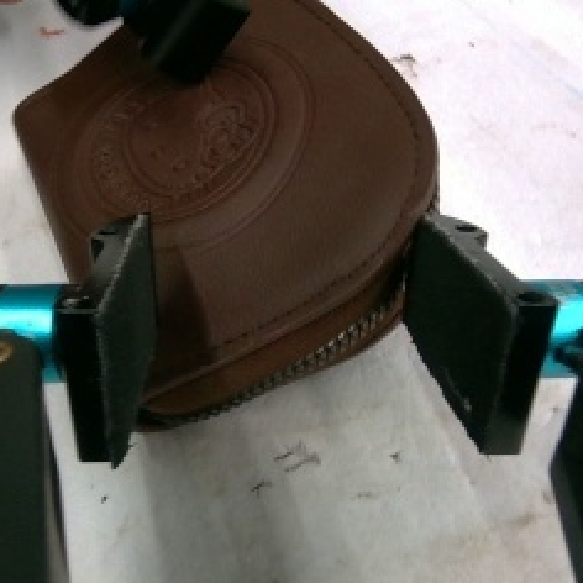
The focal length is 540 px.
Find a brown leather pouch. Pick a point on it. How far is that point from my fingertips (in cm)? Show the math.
Where the fingertips would meet: pixel (281, 317), depth ≈ 11.2 cm
Brown leather pouch: pixel (272, 156), depth ≈ 10.6 cm
Ahead = object depth - fingertip depth = 10.6 - 11.2 = -0.6 cm
Right of the fingertips ≈ -0.2 cm
Down from the fingertips ≈ -3.2 cm
Distance = √(ahead² + right² + down²) = √((-0.6)² + (-0.2)² + (-3.2)²) = 3.3 cm
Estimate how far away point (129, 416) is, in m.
0.08
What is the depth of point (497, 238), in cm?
14.4
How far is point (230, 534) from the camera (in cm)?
10.7
